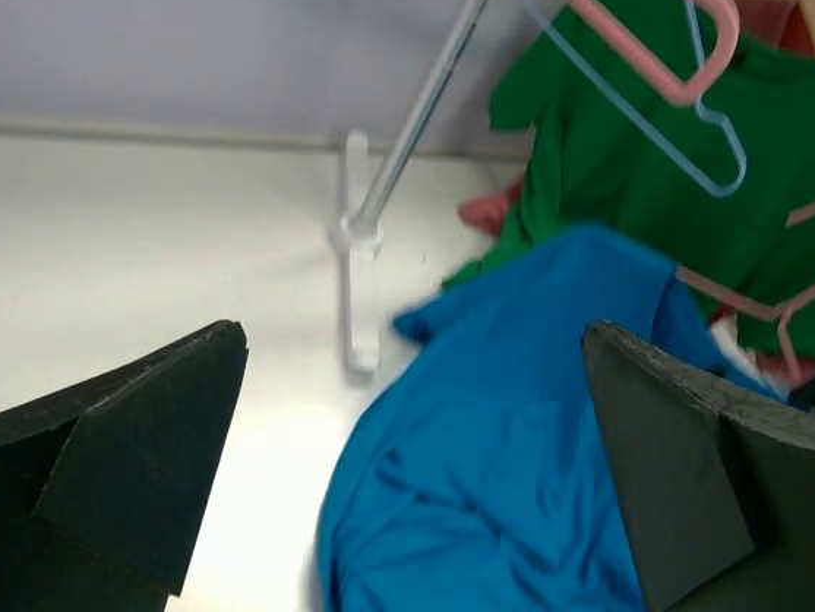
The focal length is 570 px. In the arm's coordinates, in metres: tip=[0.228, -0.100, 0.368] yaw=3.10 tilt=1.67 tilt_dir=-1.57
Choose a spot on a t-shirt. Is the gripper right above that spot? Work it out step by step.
T-shirt: pixel (470, 502)
Spot straight below the gripper: below the image
Error right in the image ≈ 0.167 m
Error up in the image ≈ 0.115 m
Image right, in the arm's axes = (cos(yaw), sin(yaw)) = (cos(3.10), sin(3.10)) = (-0.999, 0.042)
Image up, in the arm's axes = (-sin(yaw), cos(yaw)) = (-0.042, -0.999)
Move = error right · image right + error up · image up = 0.167 · (-0.999, 0.042) + 0.115 · (-0.042, -0.999) = (-0.172, -0.108) m
Target = tip + move = (0.228, -0.100) + (-0.172, -0.108) = (0.056, -0.208) m
Length of the move = √((-0.172)² + (-0.108)²) = 0.203 m
Lined up (within 0.02 m)? 0.203 ≥ 0.02, so no
